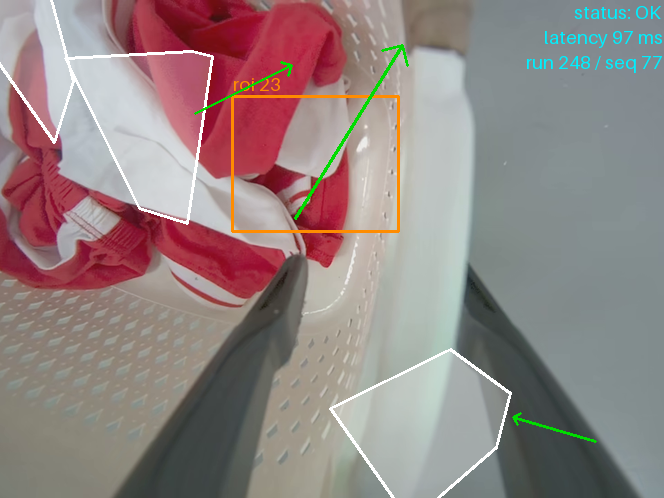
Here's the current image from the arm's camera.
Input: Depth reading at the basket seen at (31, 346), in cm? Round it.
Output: 24 cm.
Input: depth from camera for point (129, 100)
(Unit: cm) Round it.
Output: 17 cm.
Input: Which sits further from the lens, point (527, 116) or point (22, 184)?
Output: Point (22, 184).
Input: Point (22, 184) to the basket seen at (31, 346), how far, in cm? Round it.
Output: 10 cm.
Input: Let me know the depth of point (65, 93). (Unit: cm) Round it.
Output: 18 cm.
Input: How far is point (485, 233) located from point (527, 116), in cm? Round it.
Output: 7 cm.
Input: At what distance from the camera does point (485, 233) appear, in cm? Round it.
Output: 21 cm.
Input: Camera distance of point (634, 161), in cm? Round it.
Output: 18 cm.
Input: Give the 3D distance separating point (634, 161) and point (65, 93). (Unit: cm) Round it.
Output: 31 cm.
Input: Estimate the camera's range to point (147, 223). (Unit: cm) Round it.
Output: 24 cm.
